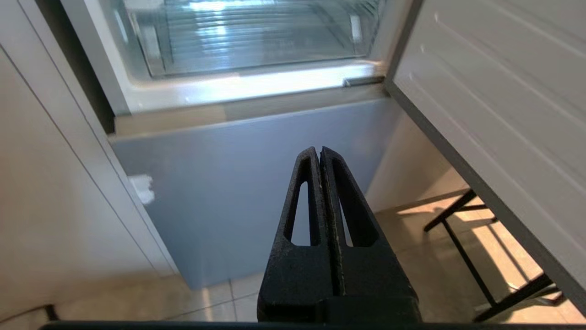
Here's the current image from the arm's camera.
The estimated depth of the point at <87, 145> from the camera is 60 cm.
The distance separating the point at <139, 164> and the point at <20, 186> is roughly 28 cm.
Taking depth into account, the point at <176, 303> and the point at <157, 190> are 66 cm apart.
The distance from the camera to the point at <522, 156> is 40 cm.
Looking through the camera, the point at <20, 186> is about 62 cm away.
Between the point at <139, 164> and the point at <176, 303>, the greater distance from the camera belongs to the point at <176, 303>.
The point at <340, 42> has a depth from the camera of 62 cm.
Measured from the camera, the point at <157, 190> is 63 cm away.
